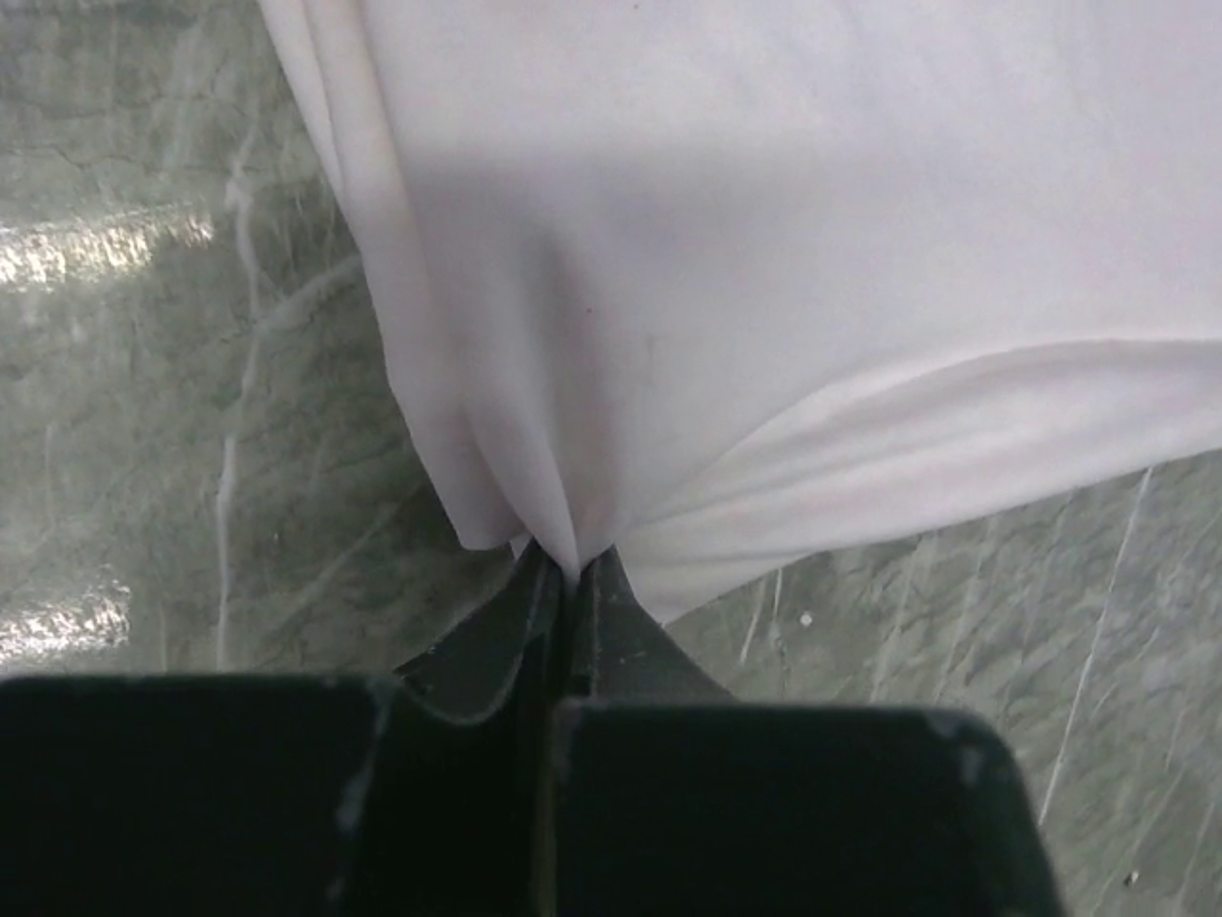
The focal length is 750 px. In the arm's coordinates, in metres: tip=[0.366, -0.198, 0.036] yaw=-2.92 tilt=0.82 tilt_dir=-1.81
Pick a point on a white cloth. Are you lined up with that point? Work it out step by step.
White cloth: at (753, 285)
Where the gripper would land if lowered vertically: (538, 525)
Error right in the image ≈ 0.043 m
Error up in the image ≈ 0.053 m
Image right, in the arm's axes = (cos(yaw), sin(yaw)) = (cos(-2.92), sin(-2.92)) = (-0.976, -0.220)
Image up, in the arm's axes = (-sin(yaw), cos(yaw)) = (0.220, -0.976)
Move = error right × image right + error up × image up = 0.043 × (-0.976, -0.220) + 0.053 × (0.220, -0.976) = (-0.030, -0.061) m
Target = tip + move = (0.366, -0.198) + (-0.030, -0.061) = (0.336, -0.259) m
Distance to move = √((-0.030)² + (-0.061)²) = 0.068 m
Lined up (within 0.02 m)? 0.068 ≥ 0.02, so no
